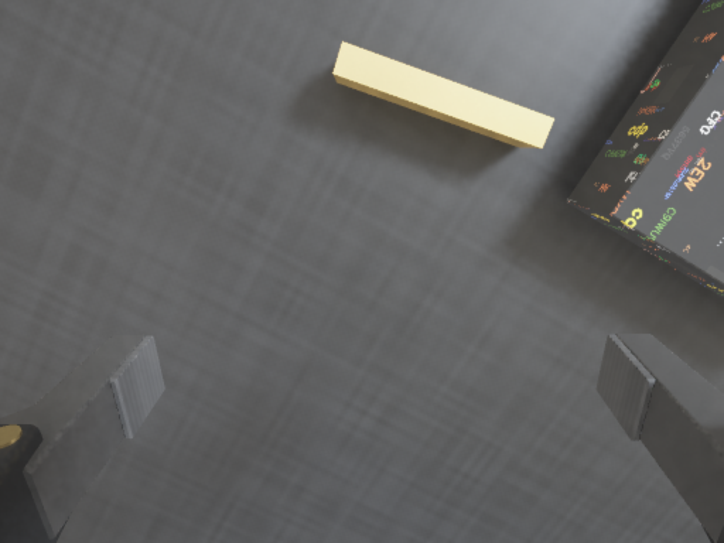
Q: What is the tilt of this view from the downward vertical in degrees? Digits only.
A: 15
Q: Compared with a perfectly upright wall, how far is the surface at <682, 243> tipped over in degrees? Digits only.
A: 90
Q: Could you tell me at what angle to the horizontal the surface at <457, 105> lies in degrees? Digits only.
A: 0
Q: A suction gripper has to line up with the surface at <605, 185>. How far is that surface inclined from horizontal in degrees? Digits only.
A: 90
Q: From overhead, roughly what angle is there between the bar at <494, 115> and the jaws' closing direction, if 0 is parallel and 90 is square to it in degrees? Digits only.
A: 19
